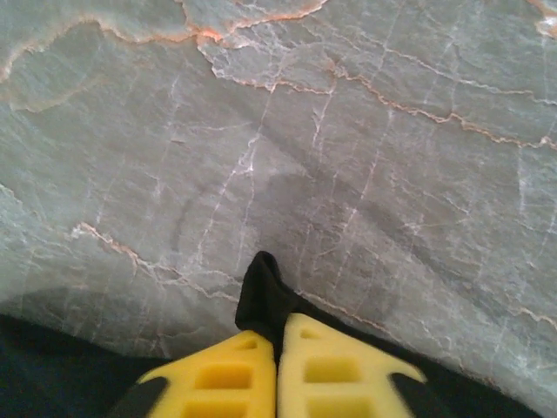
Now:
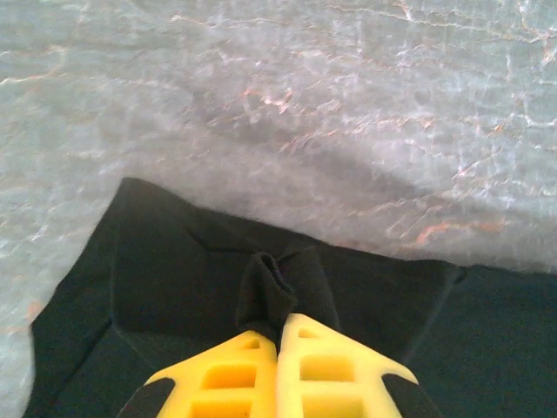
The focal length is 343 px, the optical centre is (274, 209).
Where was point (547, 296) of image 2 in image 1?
out of view
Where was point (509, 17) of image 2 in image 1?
out of view
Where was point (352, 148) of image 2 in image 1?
out of view
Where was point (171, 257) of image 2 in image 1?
out of view
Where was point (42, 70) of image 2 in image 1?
out of view
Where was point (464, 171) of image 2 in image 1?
out of view
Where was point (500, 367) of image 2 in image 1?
out of view
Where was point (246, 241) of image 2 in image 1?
out of view
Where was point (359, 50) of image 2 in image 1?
out of view
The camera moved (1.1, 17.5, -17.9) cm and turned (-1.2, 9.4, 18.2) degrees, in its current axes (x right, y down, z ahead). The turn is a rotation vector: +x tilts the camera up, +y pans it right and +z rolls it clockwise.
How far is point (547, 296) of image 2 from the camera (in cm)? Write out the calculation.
In image 1: out of view, so can't triangulate
Estimated depth ≈ 29.2 cm
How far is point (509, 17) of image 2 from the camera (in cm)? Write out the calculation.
In image 1: out of view, so can't triangulate
Estimated depth ≈ 30.1 cm
